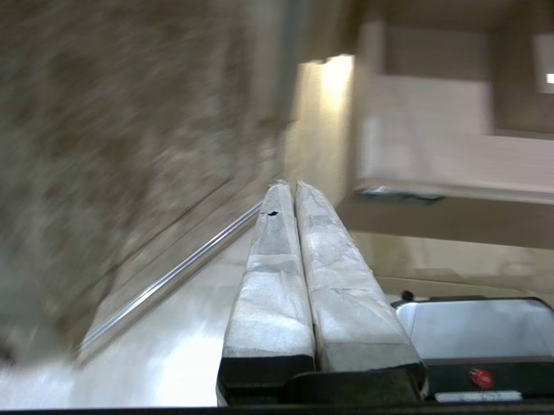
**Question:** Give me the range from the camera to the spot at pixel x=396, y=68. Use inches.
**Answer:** 27.4 in.

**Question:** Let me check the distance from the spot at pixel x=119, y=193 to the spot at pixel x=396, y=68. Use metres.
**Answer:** 0.640 m.

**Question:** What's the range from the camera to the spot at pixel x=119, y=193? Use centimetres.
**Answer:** 83.8 cm.

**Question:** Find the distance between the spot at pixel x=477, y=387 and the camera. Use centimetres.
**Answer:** 56.0 cm.

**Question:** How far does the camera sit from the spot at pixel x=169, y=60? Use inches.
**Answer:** 37.6 in.

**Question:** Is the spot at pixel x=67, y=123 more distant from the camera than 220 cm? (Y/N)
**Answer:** N.

